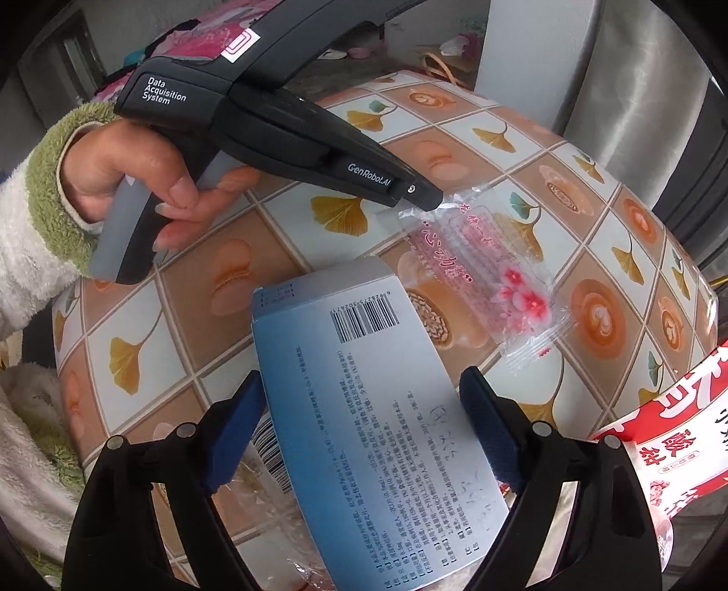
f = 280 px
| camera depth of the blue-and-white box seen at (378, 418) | 9 cm |
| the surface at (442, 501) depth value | 8 cm |
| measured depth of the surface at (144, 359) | 15 cm |
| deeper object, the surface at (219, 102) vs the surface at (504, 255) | The surface at (504, 255) |
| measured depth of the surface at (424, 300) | 17 cm |
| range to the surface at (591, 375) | 14 cm |
